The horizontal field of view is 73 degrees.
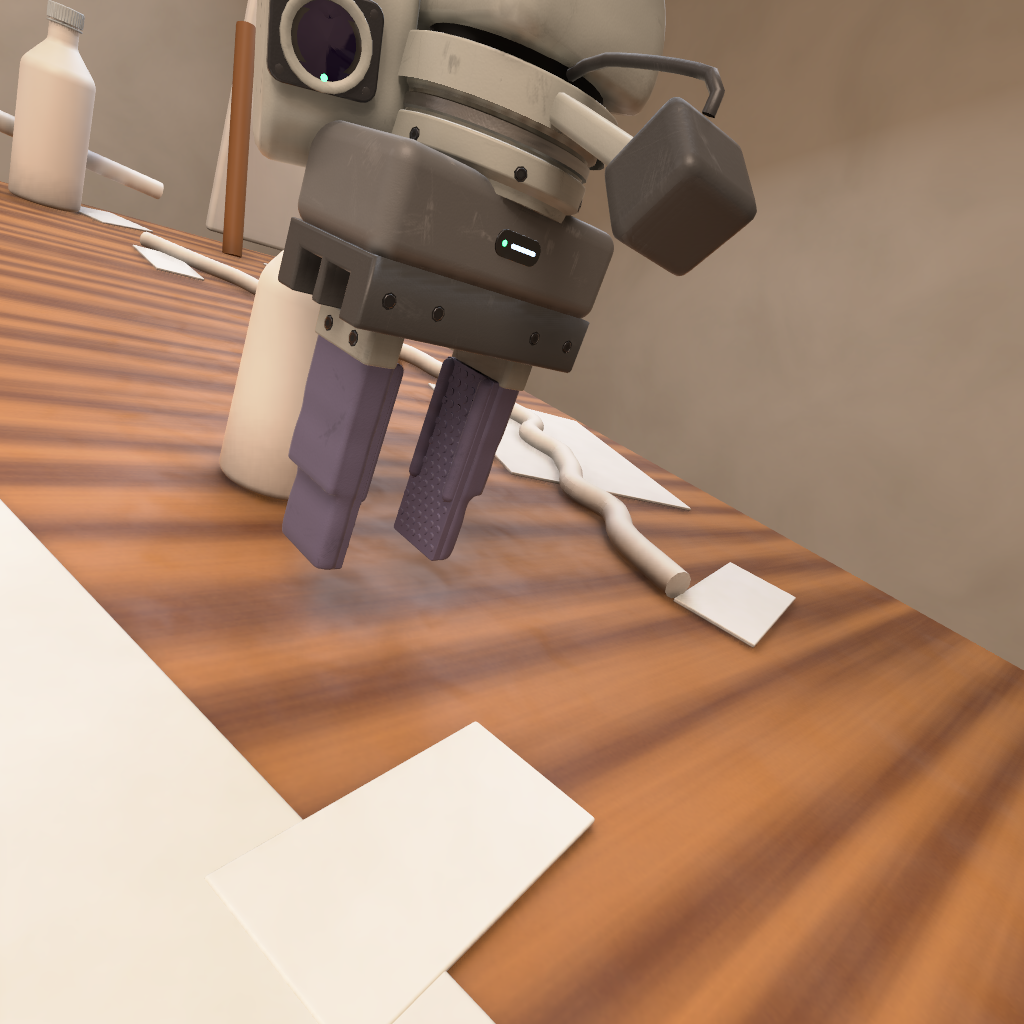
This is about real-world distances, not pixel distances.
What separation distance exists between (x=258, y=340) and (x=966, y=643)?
0.541 meters

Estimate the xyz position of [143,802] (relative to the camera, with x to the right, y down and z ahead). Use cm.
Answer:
(-8.7, 6.8, 16.4)

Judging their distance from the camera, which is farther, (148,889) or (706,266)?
(706,266)

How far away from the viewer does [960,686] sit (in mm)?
440

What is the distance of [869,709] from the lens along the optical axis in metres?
0.361

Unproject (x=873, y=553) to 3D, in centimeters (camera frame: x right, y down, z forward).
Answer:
(98.1, 11.3, 188.6)

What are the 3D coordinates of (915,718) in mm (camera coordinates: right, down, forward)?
(215, 110, 371)

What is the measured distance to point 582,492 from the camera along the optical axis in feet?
1.634

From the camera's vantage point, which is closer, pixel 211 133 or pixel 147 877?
pixel 147 877

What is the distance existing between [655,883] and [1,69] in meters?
2.618

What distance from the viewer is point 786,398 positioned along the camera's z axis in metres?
2.040

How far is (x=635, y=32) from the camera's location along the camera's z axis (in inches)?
7.71

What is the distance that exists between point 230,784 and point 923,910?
8.84 inches

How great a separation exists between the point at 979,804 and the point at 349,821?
0.942 feet

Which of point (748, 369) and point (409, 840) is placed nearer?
point (409, 840)

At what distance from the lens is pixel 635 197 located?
0.149 m

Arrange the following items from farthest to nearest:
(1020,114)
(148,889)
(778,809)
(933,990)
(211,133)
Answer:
(211,133) > (1020,114) > (778,809) > (933,990) > (148,889)

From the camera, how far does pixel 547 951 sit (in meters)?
0.169

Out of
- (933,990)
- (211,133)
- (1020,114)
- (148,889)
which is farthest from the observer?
(211,133)

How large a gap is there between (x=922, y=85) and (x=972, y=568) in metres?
1.244

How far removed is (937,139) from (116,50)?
2.317 m

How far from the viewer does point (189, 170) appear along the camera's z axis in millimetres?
2341

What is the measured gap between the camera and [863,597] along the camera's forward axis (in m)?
0.548
